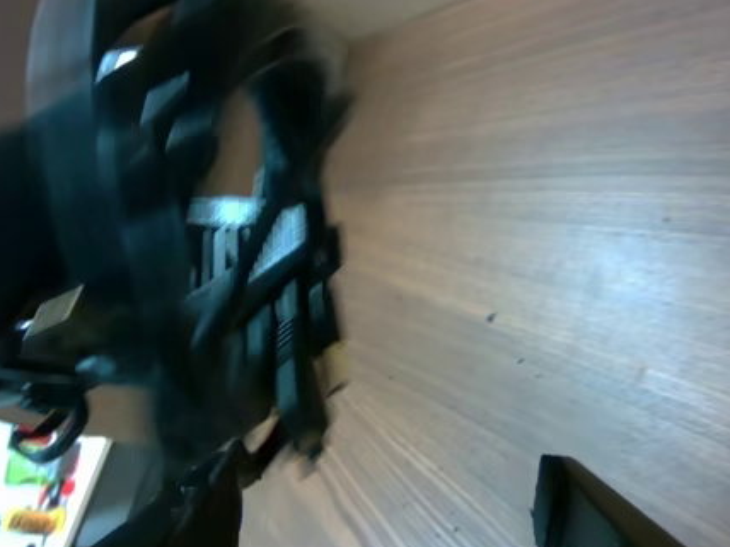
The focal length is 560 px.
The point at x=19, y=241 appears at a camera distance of 17.8 centimeters.
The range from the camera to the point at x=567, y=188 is 46.8 centimeters.
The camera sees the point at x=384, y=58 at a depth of 85.7 centimeters.
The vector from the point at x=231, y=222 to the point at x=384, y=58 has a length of 75.4 centimeters.
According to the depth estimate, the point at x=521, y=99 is 55.8 centimeters from the camera.
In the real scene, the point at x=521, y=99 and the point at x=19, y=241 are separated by 49.4 centimeters, point to point.
